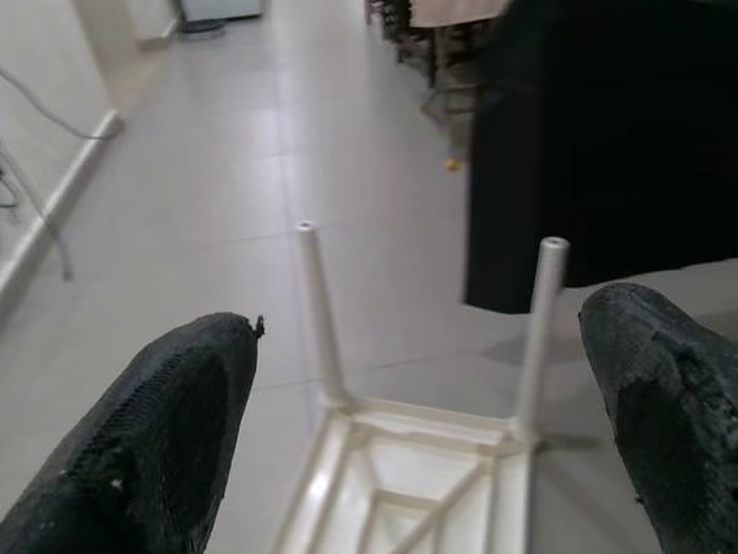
<question>quick q: the spot at column 611, row 333 farther from cam than the spot at column 457, row 410? (yes/no)</question>
<answer>no</answer>
<question>What distance is the spot at column 533, row 419 from the camera at?</question>
<answer>83.1cm</answer>
<question>Does the spot at column 356, row 417 lie farther from the camera than the spot at column 13, row 250? (yes/no)</question>
<answer>no</answer>
